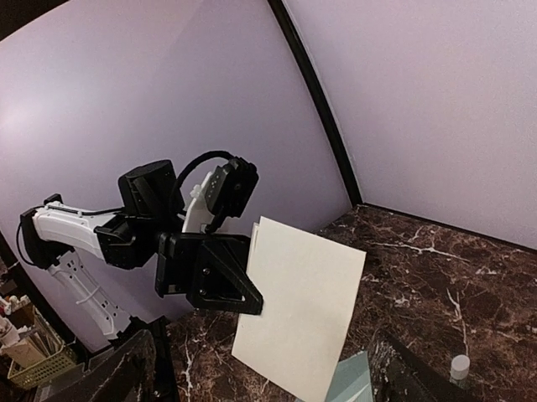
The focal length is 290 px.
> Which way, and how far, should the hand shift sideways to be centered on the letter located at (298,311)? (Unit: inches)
right: 1.0
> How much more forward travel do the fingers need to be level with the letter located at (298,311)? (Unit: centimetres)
7.6
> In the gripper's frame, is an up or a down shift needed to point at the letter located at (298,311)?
down
